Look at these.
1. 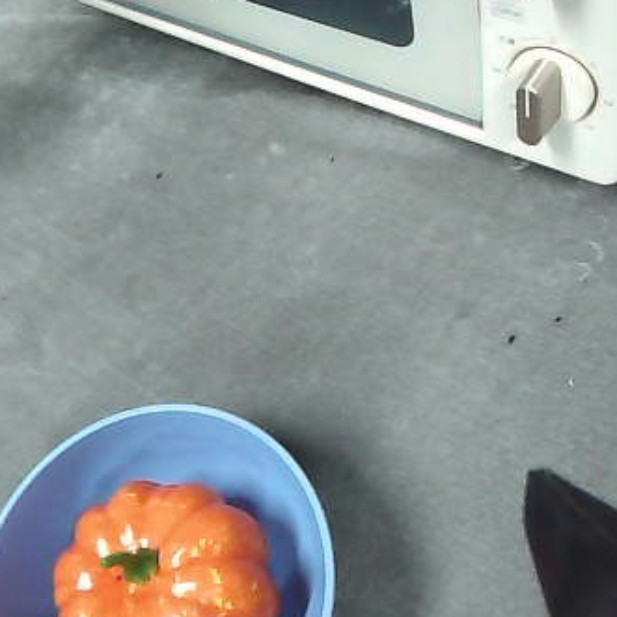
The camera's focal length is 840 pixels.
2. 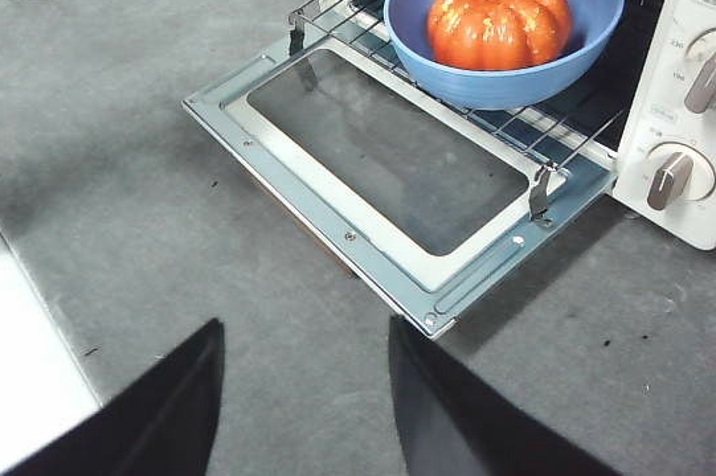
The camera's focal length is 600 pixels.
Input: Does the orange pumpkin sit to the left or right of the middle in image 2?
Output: right
